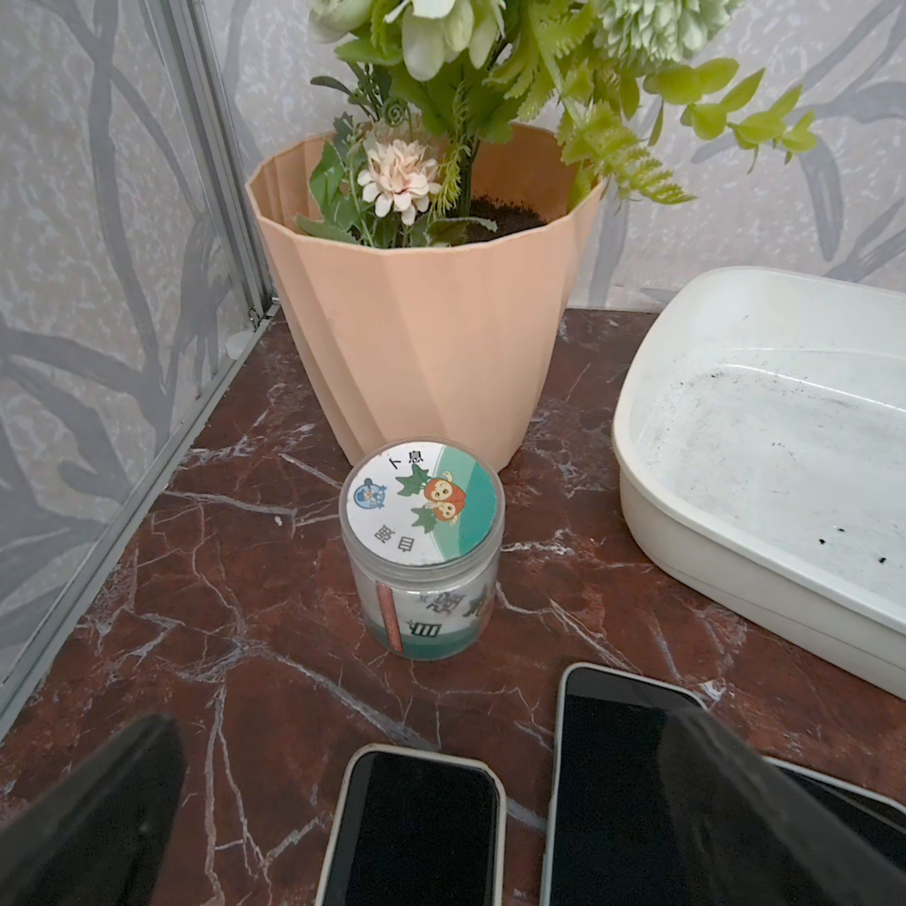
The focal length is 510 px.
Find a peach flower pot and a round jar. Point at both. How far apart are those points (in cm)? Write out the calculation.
Peach flower pot: pixel (425, 331), depth ≈ 24.8 cm
Round jar: pixel (420, 507), depth ≈ 25.1 cm
Gap across the image ≈ 8.1 cm
Depth gap = 25.1 - 24.8 = 0.3 cm
Total distance = √(gap across the image² + depth gap²) = √(8.1² + 0.3²) = 8.1 cm
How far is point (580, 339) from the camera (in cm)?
49.0
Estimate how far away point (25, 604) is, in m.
0.35
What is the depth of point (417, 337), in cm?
25.1
